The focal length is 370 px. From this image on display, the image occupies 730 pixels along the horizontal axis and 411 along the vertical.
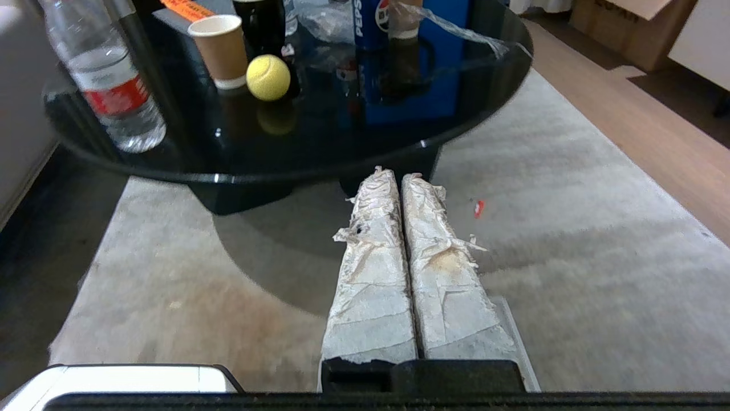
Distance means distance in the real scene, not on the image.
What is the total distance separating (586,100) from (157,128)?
4.608ft

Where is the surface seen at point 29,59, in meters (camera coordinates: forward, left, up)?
(0.964, 0.885, 0.395)

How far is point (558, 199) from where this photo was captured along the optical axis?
990 mm

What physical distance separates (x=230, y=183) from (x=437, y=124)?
0.959 ft

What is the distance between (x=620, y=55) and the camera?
1.54 m

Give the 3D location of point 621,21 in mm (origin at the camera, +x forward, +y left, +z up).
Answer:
(1492, -1065, 774)

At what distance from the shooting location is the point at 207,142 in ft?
1.68

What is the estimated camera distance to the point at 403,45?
70.6 cm

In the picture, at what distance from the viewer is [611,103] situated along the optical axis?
1.31 m

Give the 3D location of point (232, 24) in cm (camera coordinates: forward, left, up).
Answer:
(57.2, 20.7, 28.9)

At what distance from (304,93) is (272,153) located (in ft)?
0.53

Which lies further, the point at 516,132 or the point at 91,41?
the point at 516,132

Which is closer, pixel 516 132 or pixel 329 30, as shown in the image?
pixel 329 30

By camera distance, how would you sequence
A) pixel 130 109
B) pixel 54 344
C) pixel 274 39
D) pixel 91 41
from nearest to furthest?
1. pixel 91 41
2. pixel 130 109
3. pixel 274 39
4. pixel 54 344

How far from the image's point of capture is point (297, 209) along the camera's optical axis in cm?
101.1

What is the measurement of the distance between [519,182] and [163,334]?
3.191 feet

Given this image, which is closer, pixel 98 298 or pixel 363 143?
pixel 363 143

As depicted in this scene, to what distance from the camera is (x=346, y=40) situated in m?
0.72

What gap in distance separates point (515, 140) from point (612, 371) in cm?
72.7

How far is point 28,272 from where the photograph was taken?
90.8 centimetres

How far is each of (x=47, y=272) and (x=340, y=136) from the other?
891mm

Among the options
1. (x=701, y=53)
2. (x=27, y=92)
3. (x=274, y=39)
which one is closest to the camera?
(x=274, y=39)

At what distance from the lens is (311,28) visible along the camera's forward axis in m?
0.73
